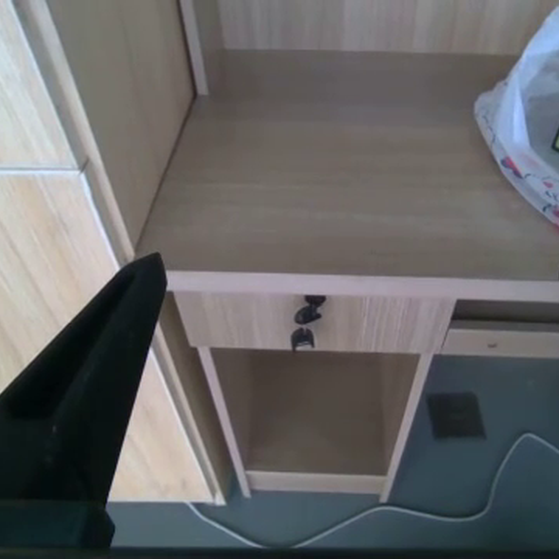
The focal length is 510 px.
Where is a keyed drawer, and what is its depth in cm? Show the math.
Position in the image: (381, 325)
Opposite edges: (181, 319), (447, 326)
Size in the image = √((447 - 181)² + (326 - 319)²) = 266 px
Real size ≈ 28.6 cm
Depth = focal length × real size / size in the image = 510 × 28.6 / 266 = 54.8 cm
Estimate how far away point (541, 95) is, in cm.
65.3
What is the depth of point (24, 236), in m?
0.44
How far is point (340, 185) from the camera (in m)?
0.56
